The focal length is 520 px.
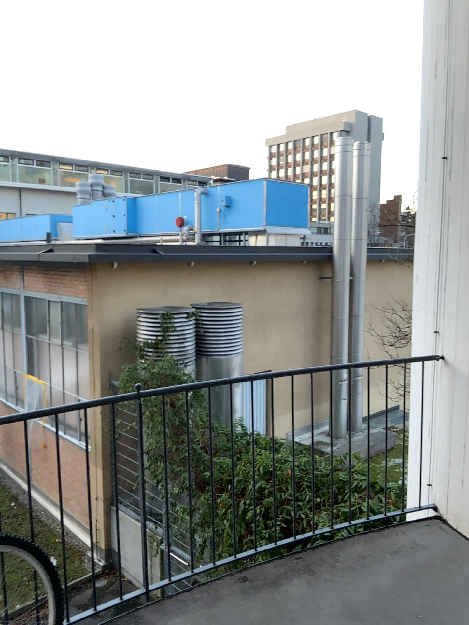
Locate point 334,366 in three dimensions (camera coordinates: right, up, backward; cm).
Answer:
(57, -34, -296)

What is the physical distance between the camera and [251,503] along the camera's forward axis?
283 cm

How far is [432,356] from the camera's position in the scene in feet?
10.8

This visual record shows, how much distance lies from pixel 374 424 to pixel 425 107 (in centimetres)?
202

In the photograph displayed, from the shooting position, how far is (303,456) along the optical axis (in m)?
2.95

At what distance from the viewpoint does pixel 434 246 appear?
10.9 feet

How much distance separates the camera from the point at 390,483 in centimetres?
319

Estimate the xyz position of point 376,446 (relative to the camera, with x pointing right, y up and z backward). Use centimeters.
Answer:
(86, -86, -316)

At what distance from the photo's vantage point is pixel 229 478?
109 inches

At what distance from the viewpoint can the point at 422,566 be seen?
108 inches

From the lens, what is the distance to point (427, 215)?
3391 mm

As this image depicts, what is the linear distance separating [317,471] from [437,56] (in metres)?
2.61

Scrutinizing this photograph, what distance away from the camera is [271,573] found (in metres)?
2.70

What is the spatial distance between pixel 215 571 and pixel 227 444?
0.65 meters

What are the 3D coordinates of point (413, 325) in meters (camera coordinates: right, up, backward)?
(1.21, -0.13, -3.54)
